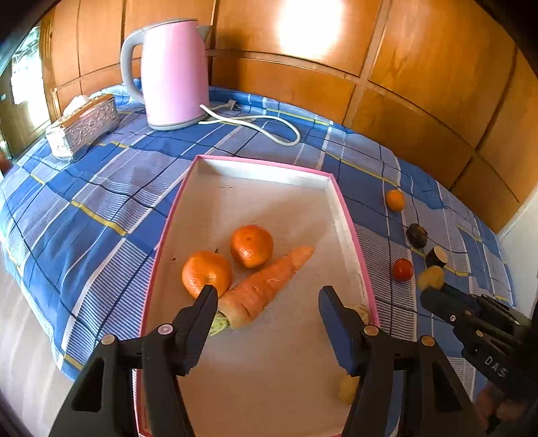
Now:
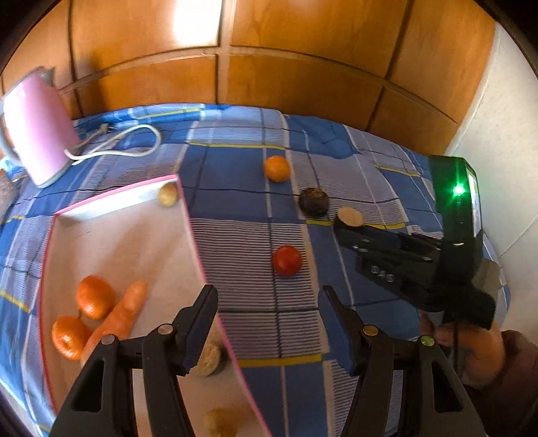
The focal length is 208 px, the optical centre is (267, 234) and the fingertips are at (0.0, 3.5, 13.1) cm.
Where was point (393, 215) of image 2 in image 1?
[461, 264]
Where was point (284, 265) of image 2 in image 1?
[402, 273]
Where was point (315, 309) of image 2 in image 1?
[413, 311]
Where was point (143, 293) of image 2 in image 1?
[308, 257]
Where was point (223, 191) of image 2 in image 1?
[356, 202]
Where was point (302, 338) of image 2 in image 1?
[403, 329]
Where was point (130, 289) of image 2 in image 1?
[299, 250]
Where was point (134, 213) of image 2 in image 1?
[283, 190]
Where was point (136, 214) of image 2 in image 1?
[284, 191]
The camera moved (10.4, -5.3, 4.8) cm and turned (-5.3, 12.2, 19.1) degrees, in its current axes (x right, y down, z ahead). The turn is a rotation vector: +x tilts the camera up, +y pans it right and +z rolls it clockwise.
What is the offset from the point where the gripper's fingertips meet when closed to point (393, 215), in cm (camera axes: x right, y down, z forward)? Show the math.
Same point in image 1: (461, 264)
Lens distortion: too large to triangulate
Depth ≈ 28.2 cm
Right of the camera ≈ 19.8 cm
Down from the camera ≈ -3.0 cm
Offset = (right, down, depth) - fingertips = (19.8, -3.0, 28.2) - (0.0, 3.5, 13.1) = (19.8, -6.5, 15.1) cm
Between the fingers? no
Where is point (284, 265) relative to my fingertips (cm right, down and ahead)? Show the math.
Same point in image 1: (402, 273)
Lens distortion: too large to triangulate
Depth ≈ 19.4 cm
Right of the camera = (x - centre x) × depth / focal length = (284 - 267) × 19.4 / 208 = 1.6 cm
Down from the camera = (y - centre y) × depth / focal length = (265 - 234) × 19.4 / 208 = 2.9 cm
Offset = (right, down, depth) - fingertips = (1.6, 2.9, 19.4) - (0.0, 3.5, 13.1) = (1.6, -0.6, 6.3) cm
Between the fingers? no
